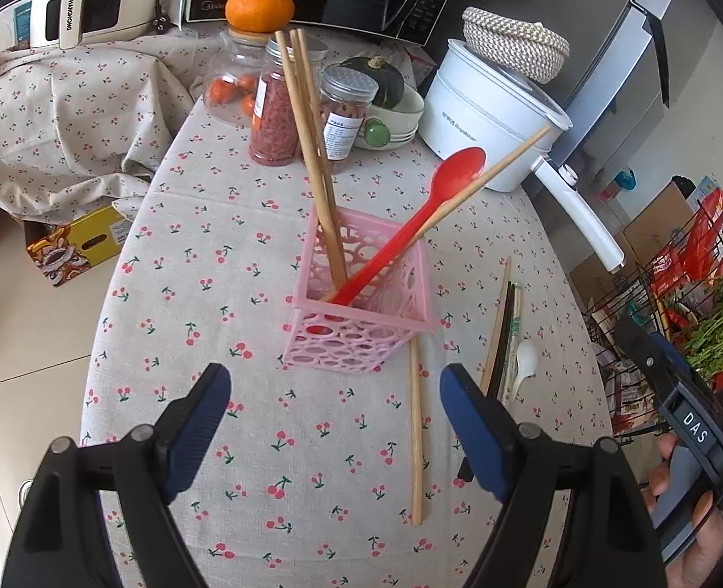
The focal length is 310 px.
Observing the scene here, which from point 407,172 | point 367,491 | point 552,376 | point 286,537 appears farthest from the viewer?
point 407,172

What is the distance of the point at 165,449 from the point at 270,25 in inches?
15.69

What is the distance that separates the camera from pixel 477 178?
0.18m

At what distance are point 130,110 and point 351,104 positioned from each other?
1.178 ft

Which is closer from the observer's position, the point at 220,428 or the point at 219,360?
the point at 220,428

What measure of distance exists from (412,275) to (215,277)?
16.0 centimetres

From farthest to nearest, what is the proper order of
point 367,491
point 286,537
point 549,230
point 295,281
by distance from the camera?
point 549,230 > point 295,281 > point 367,491 > point 286,537

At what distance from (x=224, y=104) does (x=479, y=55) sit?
1.240ft

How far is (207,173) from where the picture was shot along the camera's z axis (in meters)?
0.29

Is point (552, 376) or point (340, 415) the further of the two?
point (552, 376)

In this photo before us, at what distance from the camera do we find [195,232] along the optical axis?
0.25m

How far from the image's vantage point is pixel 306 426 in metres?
0.21

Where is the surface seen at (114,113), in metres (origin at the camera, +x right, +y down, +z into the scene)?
(-0.369, -0.275, 0.304)

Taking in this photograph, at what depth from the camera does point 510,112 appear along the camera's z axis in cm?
33.1

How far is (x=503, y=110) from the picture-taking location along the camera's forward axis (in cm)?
33.3

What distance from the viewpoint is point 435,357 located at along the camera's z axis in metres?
0.28

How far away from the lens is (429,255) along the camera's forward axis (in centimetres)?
34.2

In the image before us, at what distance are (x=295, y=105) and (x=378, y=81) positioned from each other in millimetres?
261

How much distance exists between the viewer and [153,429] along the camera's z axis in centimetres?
6.6

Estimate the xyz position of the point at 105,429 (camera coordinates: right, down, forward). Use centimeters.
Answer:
(-17.7, 9.9, 14.9)

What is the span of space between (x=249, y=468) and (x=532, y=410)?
0.922 ft

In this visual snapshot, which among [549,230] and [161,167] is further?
[549,230]

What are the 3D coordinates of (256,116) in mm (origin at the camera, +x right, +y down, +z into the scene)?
(-106, -185, 275)
